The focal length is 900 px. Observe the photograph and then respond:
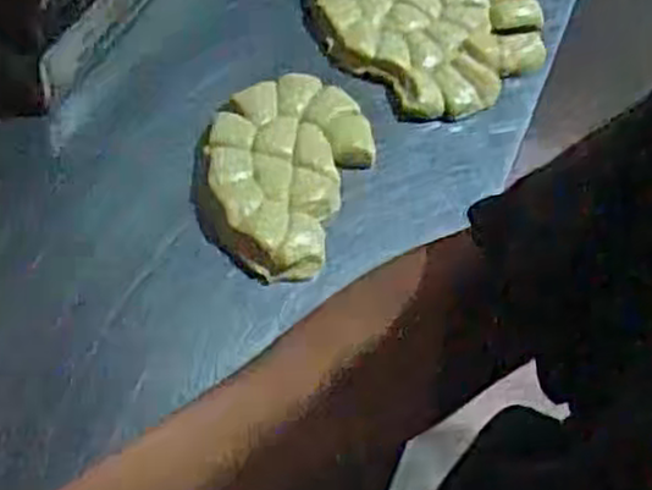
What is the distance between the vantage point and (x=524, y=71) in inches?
30.80

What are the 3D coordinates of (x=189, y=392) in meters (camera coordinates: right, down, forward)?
(-0.089, 0.097, 0.586)

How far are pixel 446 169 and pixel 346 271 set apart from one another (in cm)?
13.2

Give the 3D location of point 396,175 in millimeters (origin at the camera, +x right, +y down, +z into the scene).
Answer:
(53, -53, 693)

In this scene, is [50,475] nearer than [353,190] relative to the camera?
Yes

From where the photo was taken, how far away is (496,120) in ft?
2.455

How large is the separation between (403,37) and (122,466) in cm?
47.0

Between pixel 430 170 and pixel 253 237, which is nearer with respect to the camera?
pixel 253 237

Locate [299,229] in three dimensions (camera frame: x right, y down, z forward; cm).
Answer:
(-1.9, -1.1, 63.8)

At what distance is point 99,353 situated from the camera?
1.910ft

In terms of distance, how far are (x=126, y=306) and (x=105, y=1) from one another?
0.272 m

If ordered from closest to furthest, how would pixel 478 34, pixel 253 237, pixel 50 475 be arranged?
1. pixel 50 475
2. pixel 253 237
3. pixel 478 34

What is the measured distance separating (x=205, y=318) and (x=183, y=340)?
0.021 meters

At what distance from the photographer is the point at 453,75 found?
0.745m

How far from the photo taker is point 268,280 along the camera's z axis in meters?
0.625

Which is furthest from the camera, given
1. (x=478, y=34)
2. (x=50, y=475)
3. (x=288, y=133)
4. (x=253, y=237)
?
(x=478, y=34)

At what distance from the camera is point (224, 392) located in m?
0.432

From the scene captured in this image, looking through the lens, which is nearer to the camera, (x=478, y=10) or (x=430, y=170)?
(x=430, y=170)

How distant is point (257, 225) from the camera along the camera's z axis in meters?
0.632

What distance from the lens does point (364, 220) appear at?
2.169 ft

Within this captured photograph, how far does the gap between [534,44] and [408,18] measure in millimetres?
109

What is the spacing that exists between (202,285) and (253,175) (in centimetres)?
9.7

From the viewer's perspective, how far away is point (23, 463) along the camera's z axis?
0.561 meters
